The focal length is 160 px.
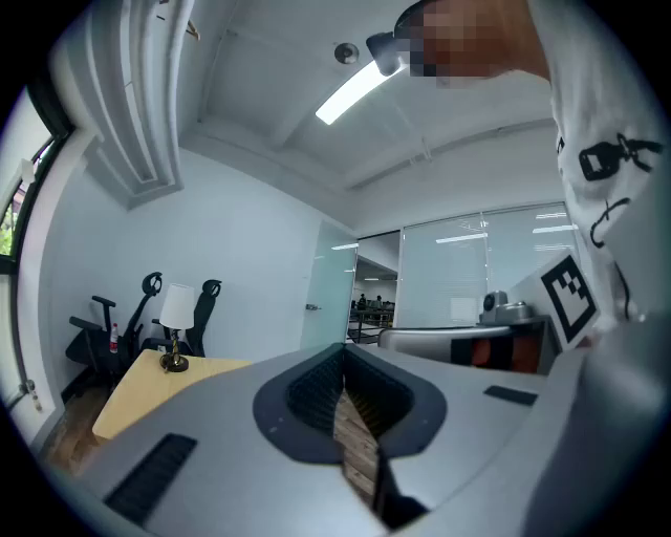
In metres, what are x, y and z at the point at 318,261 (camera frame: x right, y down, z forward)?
(-0.308, -0.099, 2.303)

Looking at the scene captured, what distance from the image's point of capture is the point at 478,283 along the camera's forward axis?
1358mm

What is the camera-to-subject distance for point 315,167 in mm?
2411

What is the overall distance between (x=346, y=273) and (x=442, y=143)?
7.962 feet

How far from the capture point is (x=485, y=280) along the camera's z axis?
1.309m

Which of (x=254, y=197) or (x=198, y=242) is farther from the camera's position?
(x=254, y=197)

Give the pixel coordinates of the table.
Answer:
(148, 387)

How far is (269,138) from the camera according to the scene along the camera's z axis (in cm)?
187.2

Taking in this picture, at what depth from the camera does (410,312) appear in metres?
1.860

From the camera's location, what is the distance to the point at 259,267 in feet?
5.761

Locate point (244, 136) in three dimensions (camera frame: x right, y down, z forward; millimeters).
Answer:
(-1311, -1832, 1630)

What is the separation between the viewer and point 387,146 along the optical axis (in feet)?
6.626

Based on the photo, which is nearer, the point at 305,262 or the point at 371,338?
the point at 305,262

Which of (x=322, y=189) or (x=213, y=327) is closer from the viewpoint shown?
(x=213, y=327)

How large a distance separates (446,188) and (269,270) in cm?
257.7

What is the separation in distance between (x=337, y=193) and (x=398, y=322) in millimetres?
2347

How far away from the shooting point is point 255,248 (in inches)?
67.97

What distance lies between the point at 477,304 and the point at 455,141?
2.244 metres
